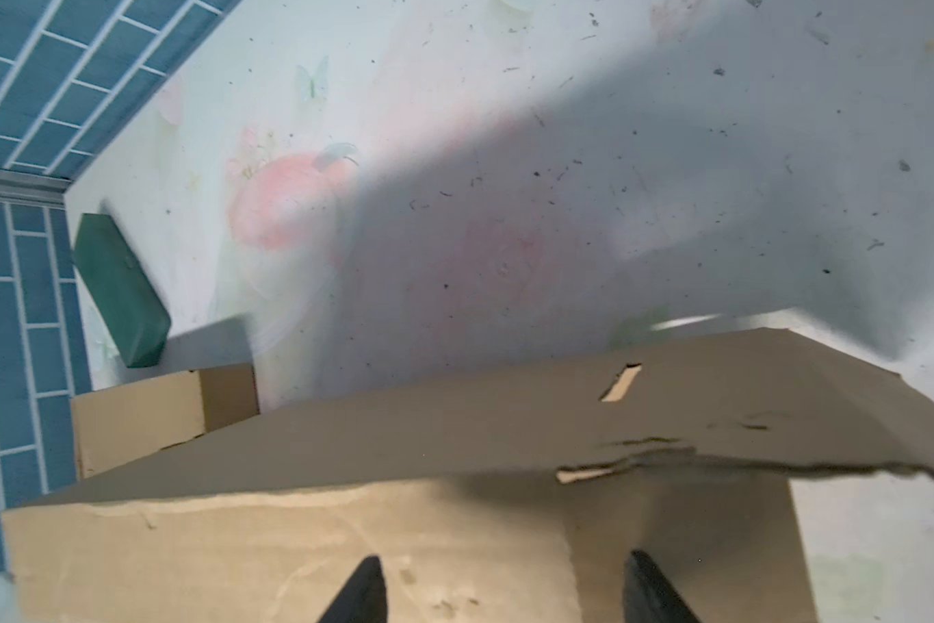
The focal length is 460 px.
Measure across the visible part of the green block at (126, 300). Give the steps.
Real size: about 20.4 cm
Endpoints: (83, 214), (157, 361)
Apparent size = sqrt((157 - 83)^2 + (361 - 214)^2) = 165 px
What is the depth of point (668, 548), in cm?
10.0
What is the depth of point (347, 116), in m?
0.371
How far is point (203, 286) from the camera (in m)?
0.486
